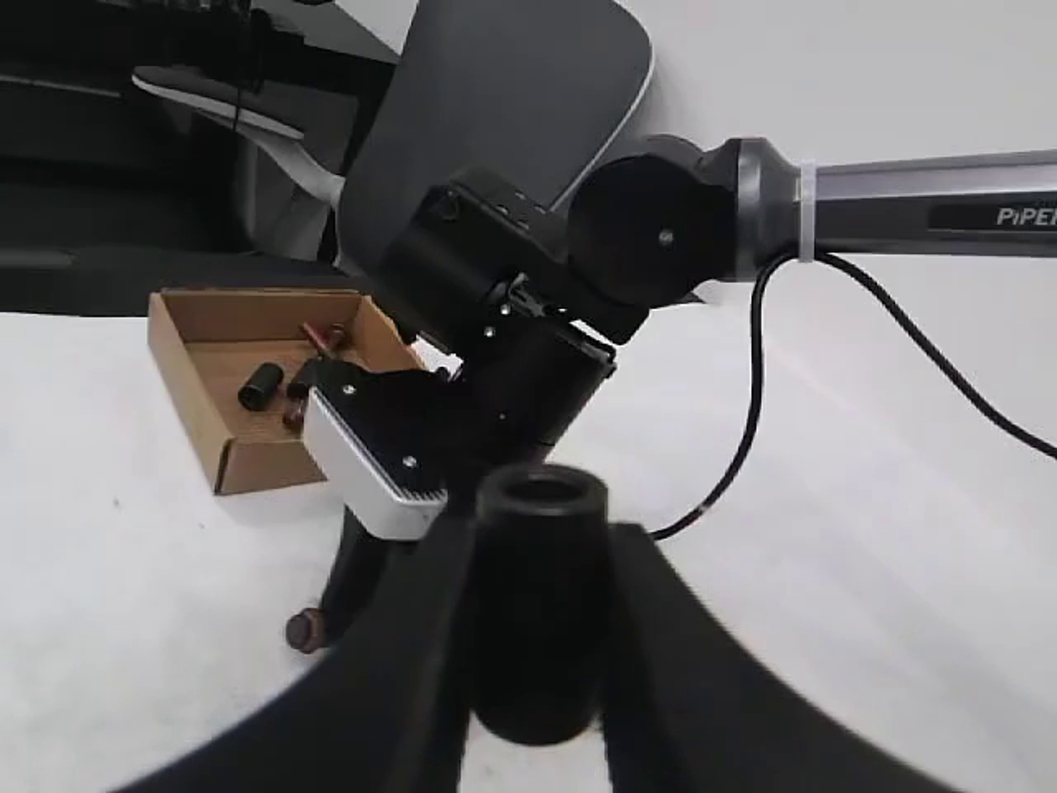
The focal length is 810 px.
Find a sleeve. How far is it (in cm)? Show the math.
Position in the image: (532, 661)
Edges: (541, 465), (541, 745)
Size in the image = 745 - 465 = 280 px
Physical size ≈ 3.6 cm
Depth = focal length * physical size / size in the image = 810 * 3.6 / 280 = 10.4 cm
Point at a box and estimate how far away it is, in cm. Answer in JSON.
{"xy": [273, 463], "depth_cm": 46.2}
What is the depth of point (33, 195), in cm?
209.2
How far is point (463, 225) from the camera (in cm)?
32.9
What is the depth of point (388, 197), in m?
1.289
